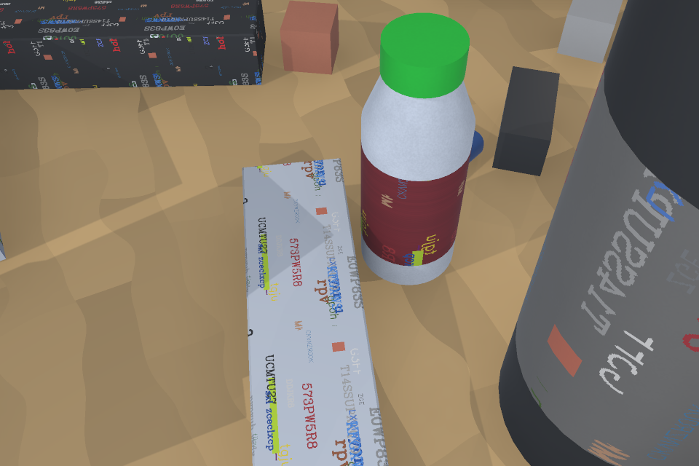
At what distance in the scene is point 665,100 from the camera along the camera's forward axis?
13.3 centimetres

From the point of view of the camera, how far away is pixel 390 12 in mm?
440

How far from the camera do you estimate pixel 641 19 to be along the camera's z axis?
13.7 centimetres

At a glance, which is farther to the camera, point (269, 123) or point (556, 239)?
point (269, 123)

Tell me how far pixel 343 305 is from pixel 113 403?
0.10 m

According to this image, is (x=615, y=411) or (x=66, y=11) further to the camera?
(x=66, y=11)

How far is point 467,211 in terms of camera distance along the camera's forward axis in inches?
13.32

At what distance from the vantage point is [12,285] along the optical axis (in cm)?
31.5

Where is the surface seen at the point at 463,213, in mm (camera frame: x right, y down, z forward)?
(55, -9, 337)

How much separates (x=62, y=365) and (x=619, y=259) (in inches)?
8.98

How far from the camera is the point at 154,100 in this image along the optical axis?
391mm

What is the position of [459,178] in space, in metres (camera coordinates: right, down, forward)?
(0.042, -0.021, 0.267)

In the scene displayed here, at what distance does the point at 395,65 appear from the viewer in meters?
0.23

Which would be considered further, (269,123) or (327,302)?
(269,123)

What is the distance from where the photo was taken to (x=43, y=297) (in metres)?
0.31

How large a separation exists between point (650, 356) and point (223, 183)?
0.765 feet

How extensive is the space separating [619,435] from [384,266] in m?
0.13
